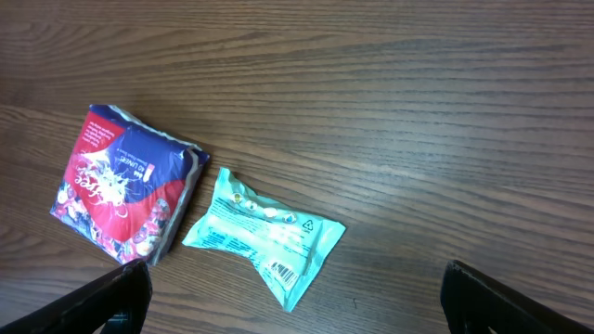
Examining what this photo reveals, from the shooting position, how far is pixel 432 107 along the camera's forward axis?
26.1cm

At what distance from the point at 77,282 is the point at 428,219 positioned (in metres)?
0.396

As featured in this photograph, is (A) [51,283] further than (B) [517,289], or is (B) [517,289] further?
(A) [51,283]

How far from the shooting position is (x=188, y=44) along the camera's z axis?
34.5 centimetres

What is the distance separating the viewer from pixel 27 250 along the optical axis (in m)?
0.385

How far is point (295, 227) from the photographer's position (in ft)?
0.855

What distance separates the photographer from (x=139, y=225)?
0.268m

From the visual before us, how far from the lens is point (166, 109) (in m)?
0.343

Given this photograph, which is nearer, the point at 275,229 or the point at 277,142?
the point at 275,229

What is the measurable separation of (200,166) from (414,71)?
0.222 metres

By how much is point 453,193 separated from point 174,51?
0.330 metres

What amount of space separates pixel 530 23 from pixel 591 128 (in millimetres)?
96

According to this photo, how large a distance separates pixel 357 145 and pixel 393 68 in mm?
78

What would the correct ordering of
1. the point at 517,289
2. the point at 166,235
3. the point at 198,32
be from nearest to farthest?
the point at 517,289 → the point at 166,235 → the point at 198,32

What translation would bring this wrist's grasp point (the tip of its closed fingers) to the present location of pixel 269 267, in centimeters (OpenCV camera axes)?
(-2.2, 5.7, 17.6)

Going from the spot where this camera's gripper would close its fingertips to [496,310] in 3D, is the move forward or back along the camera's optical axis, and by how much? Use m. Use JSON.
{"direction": "back", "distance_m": 0.025}

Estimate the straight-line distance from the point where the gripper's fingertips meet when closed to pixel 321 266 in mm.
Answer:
189

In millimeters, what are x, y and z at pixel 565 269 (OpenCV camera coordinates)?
(202, 77, 222)

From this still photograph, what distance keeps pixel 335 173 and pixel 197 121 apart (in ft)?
0.536

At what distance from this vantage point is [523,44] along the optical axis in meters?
0.246

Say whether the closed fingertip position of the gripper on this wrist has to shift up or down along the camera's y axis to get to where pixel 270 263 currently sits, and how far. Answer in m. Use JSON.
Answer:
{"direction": "down", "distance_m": 0.052}

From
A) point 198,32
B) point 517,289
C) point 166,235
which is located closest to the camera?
point 517,289

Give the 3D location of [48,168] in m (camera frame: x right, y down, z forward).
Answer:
(-0.321, 0.004, 0.389)

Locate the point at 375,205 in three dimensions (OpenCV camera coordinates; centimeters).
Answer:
(7.2, 3.5, 26.6)

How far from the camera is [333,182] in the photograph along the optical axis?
0.279m

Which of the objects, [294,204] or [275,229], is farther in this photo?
[294,204]

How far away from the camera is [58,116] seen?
39.4 centimetres
